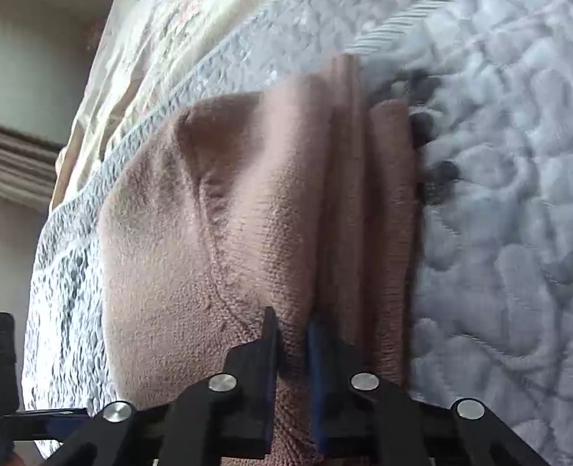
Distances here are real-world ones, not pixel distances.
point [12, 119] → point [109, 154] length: 125.4 cm
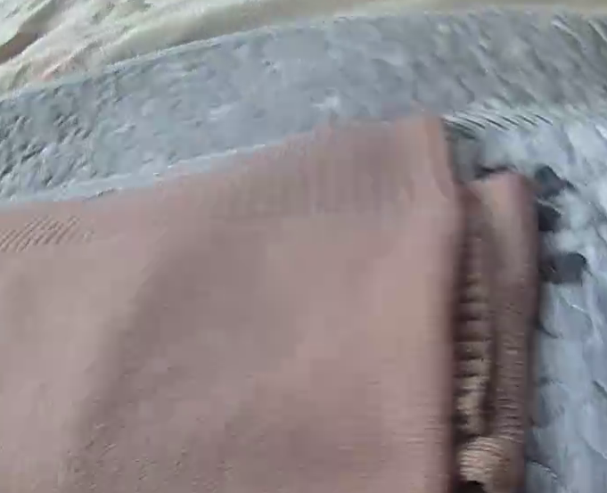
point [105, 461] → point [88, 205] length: 18.3 cm
